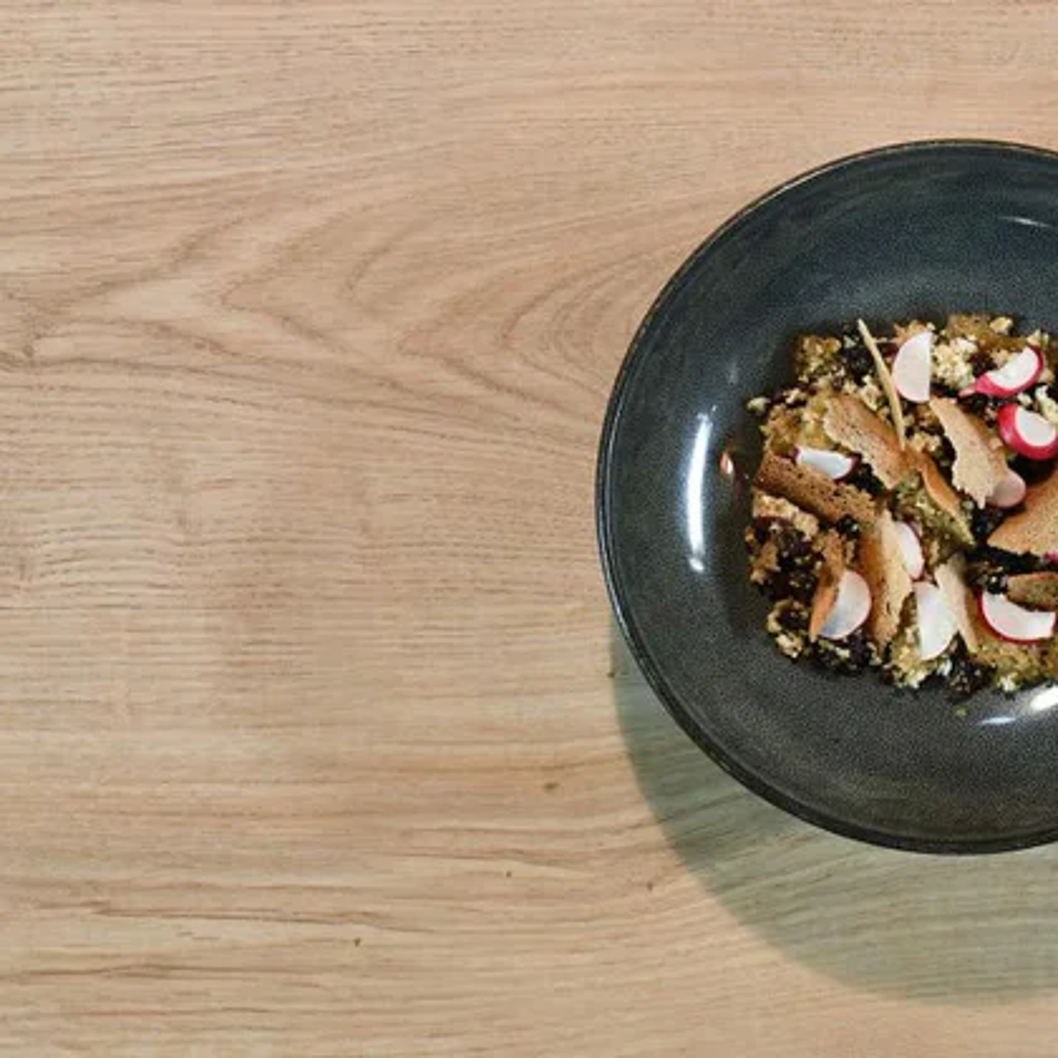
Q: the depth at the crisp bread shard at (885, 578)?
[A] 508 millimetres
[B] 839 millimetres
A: [B]
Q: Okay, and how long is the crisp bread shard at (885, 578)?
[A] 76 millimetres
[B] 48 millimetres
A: [B]
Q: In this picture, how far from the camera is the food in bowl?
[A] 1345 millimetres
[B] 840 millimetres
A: [B]
